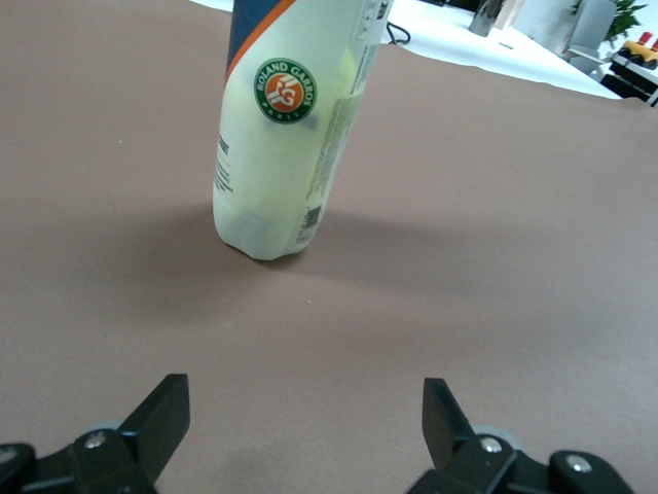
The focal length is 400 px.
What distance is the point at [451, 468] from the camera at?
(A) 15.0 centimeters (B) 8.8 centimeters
B
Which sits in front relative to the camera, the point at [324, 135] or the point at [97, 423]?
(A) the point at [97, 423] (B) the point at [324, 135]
A
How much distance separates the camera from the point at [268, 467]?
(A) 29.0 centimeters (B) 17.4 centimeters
B
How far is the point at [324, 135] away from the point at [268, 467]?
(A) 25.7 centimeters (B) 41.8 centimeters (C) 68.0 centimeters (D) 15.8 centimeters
D
